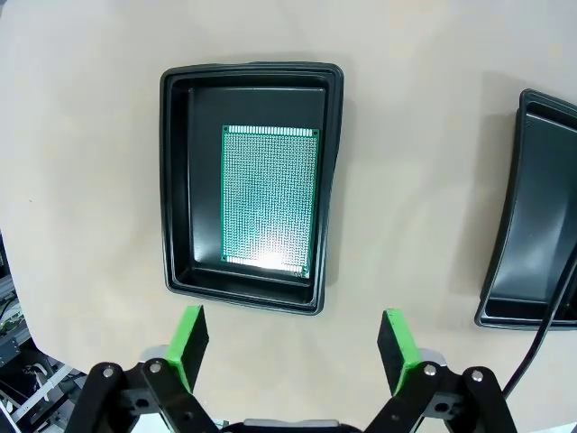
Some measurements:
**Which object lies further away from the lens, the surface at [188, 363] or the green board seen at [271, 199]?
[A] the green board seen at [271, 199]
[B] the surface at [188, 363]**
[A] the green board seen at [271, 199]

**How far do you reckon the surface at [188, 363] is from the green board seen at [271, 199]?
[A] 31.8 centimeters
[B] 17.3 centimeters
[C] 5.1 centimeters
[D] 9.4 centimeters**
[B] 17.3 centimeters

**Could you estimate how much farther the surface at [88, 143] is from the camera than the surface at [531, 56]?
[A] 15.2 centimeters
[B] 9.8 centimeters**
[B] 9.8 centimeters

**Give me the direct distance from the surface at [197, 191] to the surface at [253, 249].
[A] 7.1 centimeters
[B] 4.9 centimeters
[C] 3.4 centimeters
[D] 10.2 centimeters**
[A] 7.1 centimeters

